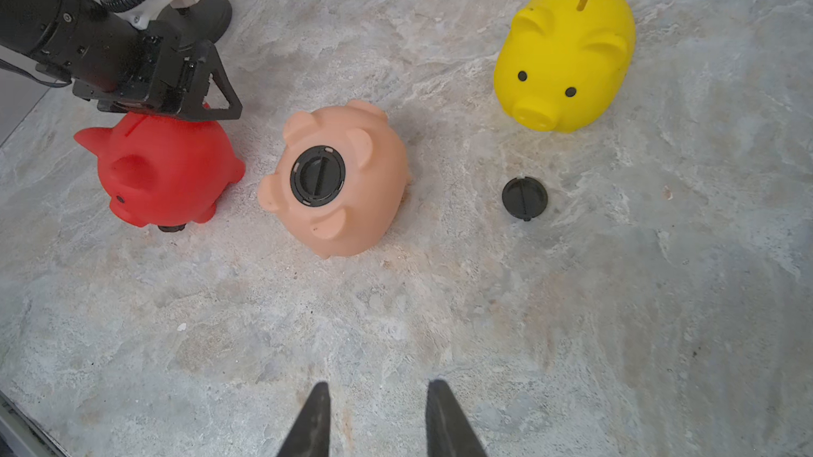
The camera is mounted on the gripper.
> Going straight to the peach-pink piggy bank at pixel (335, 187) from the red piggy bank at pixel (166, 166), does the wrist move toward the image's right or left side?
right
> Once the picture is given a quarter turn to the right, is the red piggy bank at pixel (166, 166) positioned lower or higher than the yellow piggy bank at pixel (569, 47)?
higher
> If fog creeps into the image from the bottom edge, which of the red piggy bank at pixel (166, 166) or the yellow piggy bank at pixel (569, 47) is swallowed first?
the red piggy bank
> Counting the yellow piggy bank at pixel (569, 47) and the peach-pink piggy bank at pixel (335, 187), how many lie further right in the image than the peach-pink piggy bank at pixel (335, 187): one or none?
one
